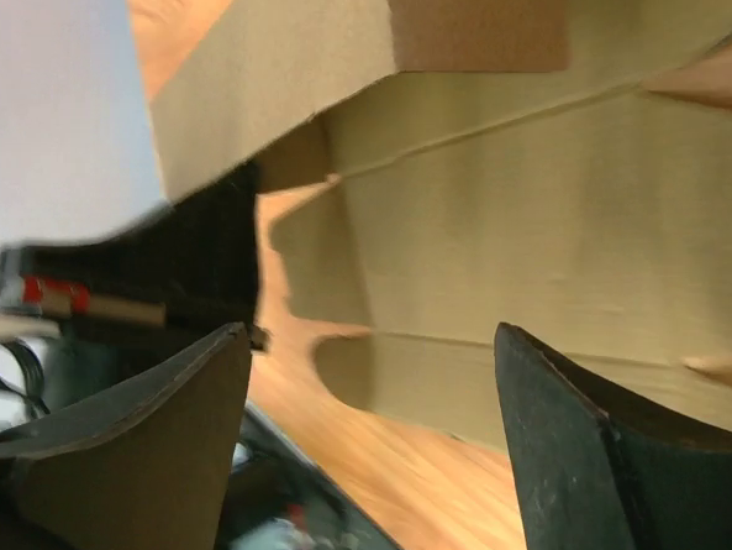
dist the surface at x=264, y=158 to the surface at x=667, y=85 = 18.7 centimetres
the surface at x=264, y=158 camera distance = 27.6 centimetres
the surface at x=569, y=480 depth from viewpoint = 9.1 centimetres
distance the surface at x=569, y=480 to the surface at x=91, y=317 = 15.9 centimetres
